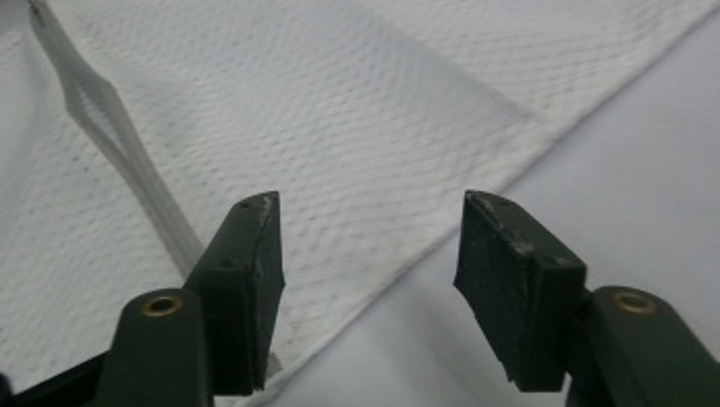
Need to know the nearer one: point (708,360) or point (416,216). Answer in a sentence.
Measured from the camera, the closer of point (708,360) and point (416,216) is point (708,360).
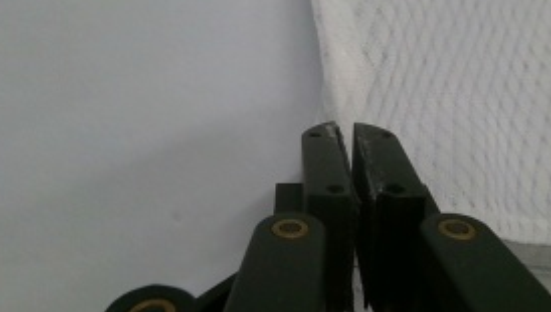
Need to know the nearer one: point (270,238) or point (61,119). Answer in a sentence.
Measured from the camera, the closer of point (270,238) and point (61,119) is point (270,238).
